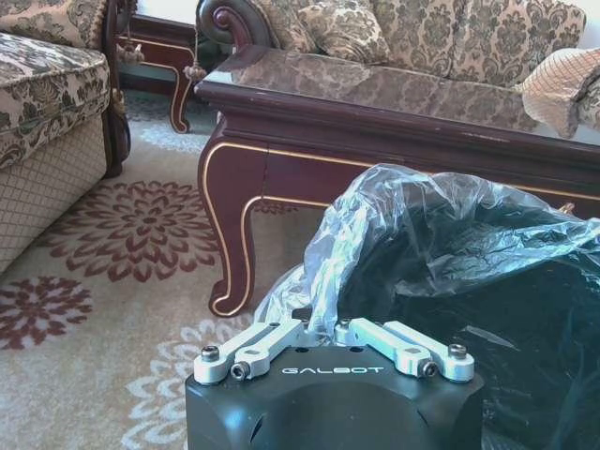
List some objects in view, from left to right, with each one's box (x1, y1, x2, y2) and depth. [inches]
floral cushion: [0, 33, 110, 169]; 29.6 in
floral fabric sofa: [0, 0, 128, 274]; 33.1 in
beige tassel: [116, 24, 145, 65]; 52.3 in
dark wooden side table: [130, 15, 195, 133]; 65.4 in
beige tassel: [184, 25, 206, 82]; 66.4 in
dark wooden coffee table: [196, 46, 600, 316]; 24.7 in
floral fabric sofa: [198, 0, 600, 128]; 85.7 in
floral cushion: [251, 0, 318, 52]; 66.3 in
floral cushion: [298, 0, 390, 64]; 75.2 in
floral cushion: [372, 0, 465, 77]; 84.5 in
floral cushion: [450, 0, 585, 87]; 85.5 in

